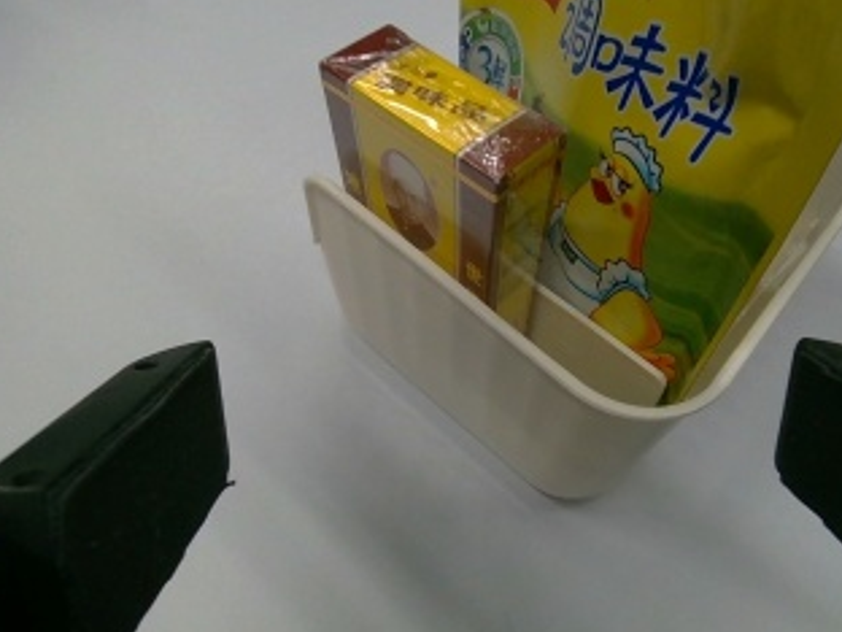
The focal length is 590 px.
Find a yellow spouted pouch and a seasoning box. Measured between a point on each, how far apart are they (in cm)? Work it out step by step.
Yellow spouted pouch: at (700, 87), depth ≈ 12.1 cm
Seasoning box: at (449, 155), depth ≈ 13.0 cm
Gap in the image plane ≈ 5.4 cm
Depth gap = 13.0 − 12.1 = 0.9 cm
Distance = √(gap in the image plane² + depth gap²) = √(5.4² + 0.9²) = 5.5 cm
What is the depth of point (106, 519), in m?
0.062
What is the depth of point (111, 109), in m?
0.323
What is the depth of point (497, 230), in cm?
13.7
